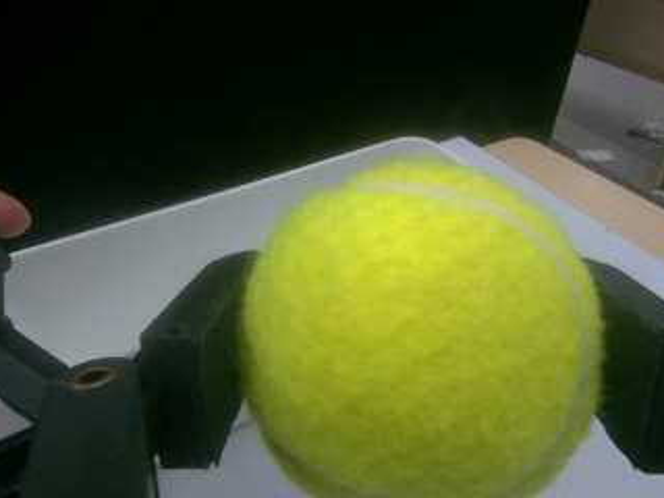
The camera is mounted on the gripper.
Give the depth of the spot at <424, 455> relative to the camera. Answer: 2.5 in
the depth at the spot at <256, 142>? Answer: 49.1 in
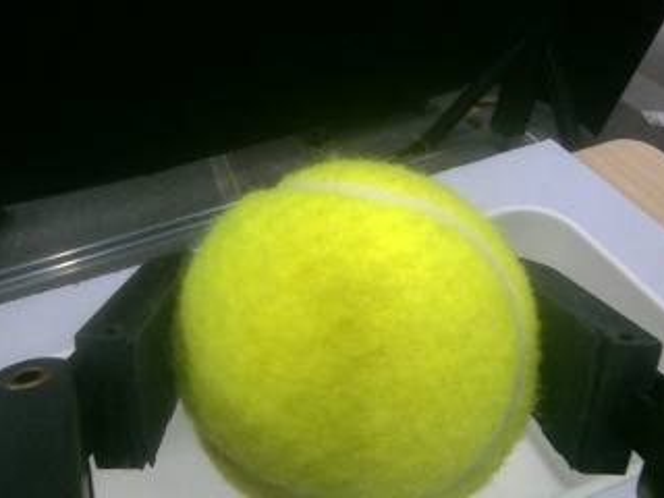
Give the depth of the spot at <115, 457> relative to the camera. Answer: 2.7 in
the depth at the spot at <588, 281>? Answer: 7.2 in
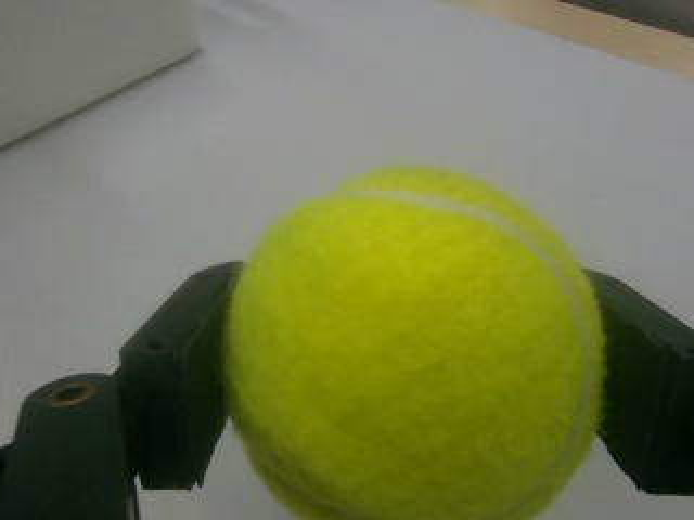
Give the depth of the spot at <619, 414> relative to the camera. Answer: 3.1 in
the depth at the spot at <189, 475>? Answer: 2.8 in
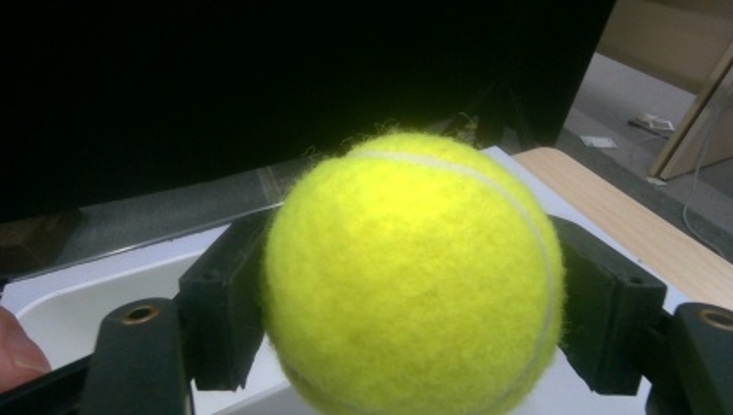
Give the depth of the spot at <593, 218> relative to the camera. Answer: 16.0 in
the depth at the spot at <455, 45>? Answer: 48.0 in
